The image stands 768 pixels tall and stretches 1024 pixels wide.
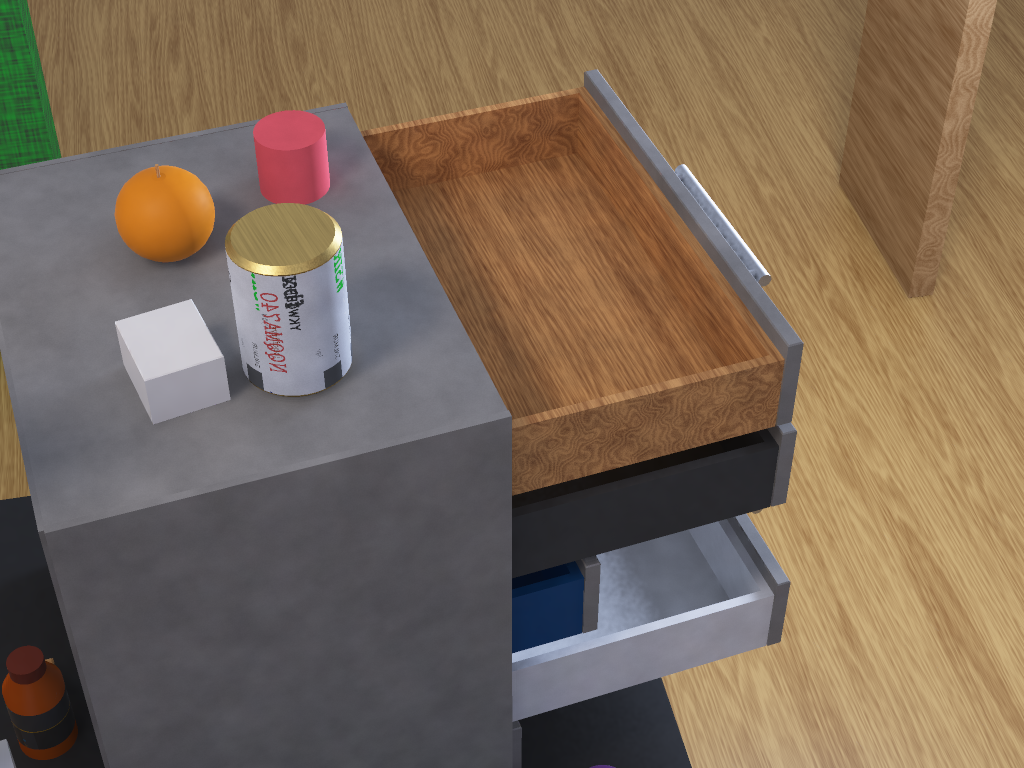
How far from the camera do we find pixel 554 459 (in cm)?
114.7

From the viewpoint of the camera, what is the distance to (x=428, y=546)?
114.2 cm

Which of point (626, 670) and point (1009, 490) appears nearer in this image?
point (626, 670)

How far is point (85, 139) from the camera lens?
3.288 metres

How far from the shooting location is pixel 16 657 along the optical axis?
136.5cm

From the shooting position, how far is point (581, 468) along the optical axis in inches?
45.76

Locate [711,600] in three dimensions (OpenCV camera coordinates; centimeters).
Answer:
(17.0, 18.5, 142.0)

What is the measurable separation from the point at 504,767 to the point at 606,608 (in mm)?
162

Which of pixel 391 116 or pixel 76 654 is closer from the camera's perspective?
pixel 76 654

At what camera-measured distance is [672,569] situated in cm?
144.6

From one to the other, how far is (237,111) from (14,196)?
213.8 centimetres

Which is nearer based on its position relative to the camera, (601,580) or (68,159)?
(68,159)

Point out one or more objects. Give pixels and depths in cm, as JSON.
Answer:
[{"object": "cylinder", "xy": [292, 157], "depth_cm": 123.0}, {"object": "can", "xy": [290, 298], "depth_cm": 104.1}]

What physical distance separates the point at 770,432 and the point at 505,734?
323mm

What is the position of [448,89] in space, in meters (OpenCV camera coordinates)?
(-0.130, -0.605, 3.421)

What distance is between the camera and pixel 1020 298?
292.0cm

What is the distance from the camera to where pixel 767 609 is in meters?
1.354

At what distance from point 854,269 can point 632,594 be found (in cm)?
168.2
